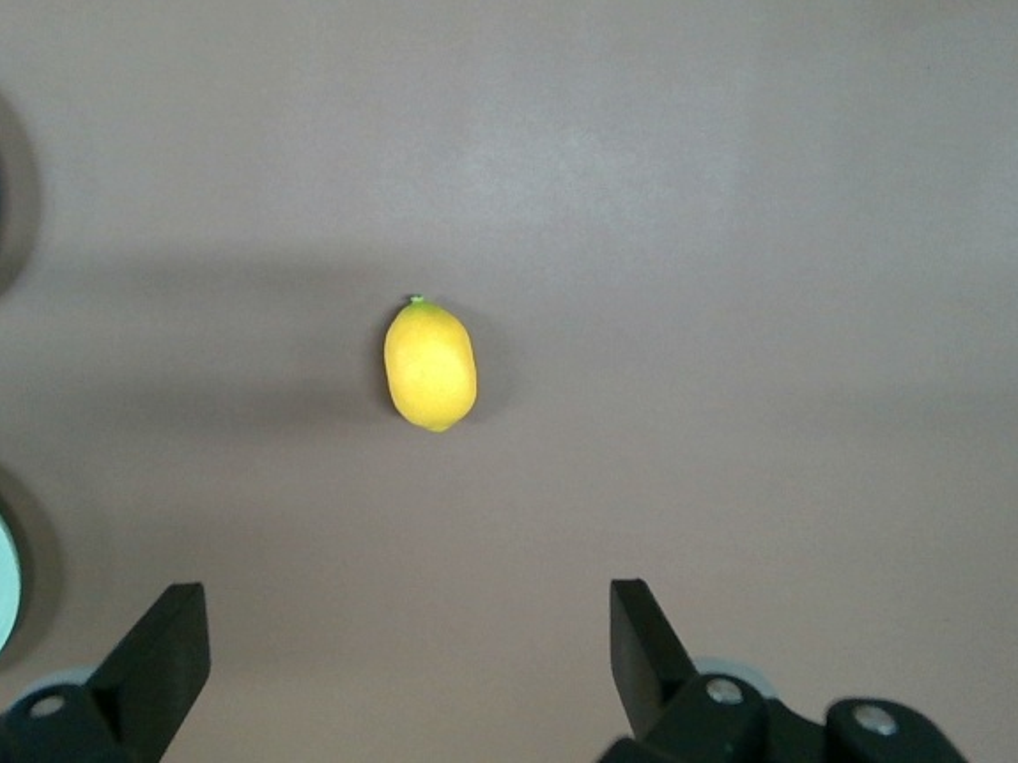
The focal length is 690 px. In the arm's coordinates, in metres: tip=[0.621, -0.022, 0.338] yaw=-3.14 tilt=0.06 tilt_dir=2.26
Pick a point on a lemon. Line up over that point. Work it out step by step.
Lemon: pixel (429, 360)
Where the gripper would land: (418, 365)
Gap right in the image ~ 0.007 m
Gap up in the image ~ 0.003 m
Image right, in the arm's axes = (cos(yaw), sin(yaw)) = (cos(-3.14), sin(-3.14)) = (-1.000, -0.002)
Image up, in the arm's axes = (-sin(yaw), cos(yaw)) = (0.002, -1.000)
Move = gap right * image right + gap up * image up = 0.007 * (-1.000, -0.002) + 0.003 * (0.002, -1.000) = (-0.007, -0.003) m
Goal = tip + move = (0.621, -0.022) + (-0.007, -0.003) = (0.614, -0.025) m
Length of the move = sqrt((-0.007)**2 + (-0.003)**2) = 0.008 m
Already lined up (within 0.02 m)? 0.008 < 0.02, so yes
